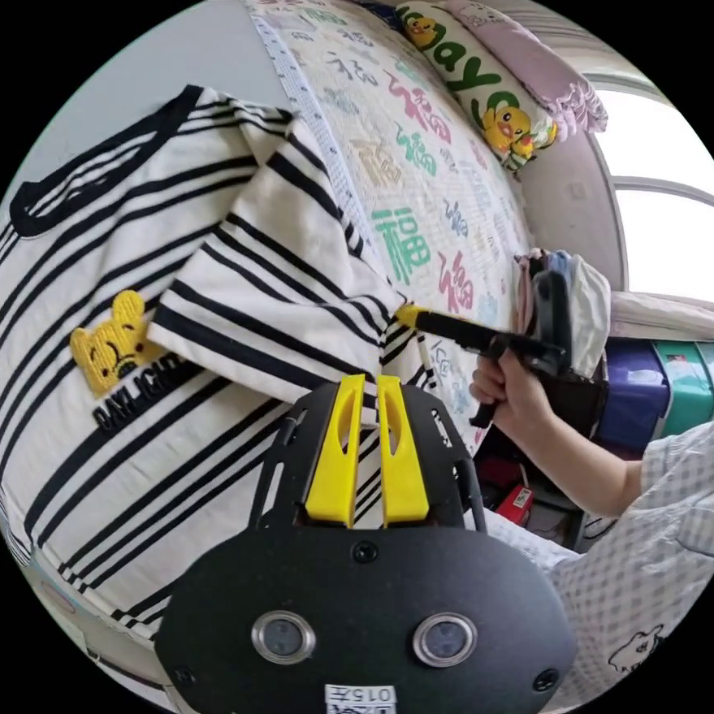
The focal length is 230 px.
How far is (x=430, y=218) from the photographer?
32.0cm

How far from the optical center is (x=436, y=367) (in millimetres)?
327

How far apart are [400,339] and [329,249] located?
12.9cm

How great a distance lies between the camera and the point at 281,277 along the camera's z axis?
0.171 metres

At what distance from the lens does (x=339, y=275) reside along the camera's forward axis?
0.196 meters

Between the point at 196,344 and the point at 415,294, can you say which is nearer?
the point at 196,344

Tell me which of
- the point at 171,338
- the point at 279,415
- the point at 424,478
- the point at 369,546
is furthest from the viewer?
the point at 279,415

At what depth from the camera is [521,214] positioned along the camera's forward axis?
852mm

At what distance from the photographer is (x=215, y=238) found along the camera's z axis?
5.52 inches

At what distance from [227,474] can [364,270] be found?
21.5 cm

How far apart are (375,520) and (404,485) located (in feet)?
0.775

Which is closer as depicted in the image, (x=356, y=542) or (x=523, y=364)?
(x=356, y=542)

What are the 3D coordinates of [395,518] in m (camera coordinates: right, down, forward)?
(0.011, 0.048, 0.056)

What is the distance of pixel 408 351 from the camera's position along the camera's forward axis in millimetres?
276

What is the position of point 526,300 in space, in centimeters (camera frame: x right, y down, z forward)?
(53.2, -18.8, 59.2)

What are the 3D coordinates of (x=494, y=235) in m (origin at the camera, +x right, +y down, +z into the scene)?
(0.361, -0.333, 0.501)

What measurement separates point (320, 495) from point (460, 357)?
1.218ft

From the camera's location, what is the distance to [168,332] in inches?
4.80

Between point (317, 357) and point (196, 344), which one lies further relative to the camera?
point (317, 357)

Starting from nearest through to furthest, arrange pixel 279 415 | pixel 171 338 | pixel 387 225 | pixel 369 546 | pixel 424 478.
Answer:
pixel 369 546, pixel 424 478, pixel 171 338, pixel 279 415, pixel 387 225

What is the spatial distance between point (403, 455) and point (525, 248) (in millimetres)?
1178

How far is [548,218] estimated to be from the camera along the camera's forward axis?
2.941ft

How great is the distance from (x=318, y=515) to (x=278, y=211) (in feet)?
0.670
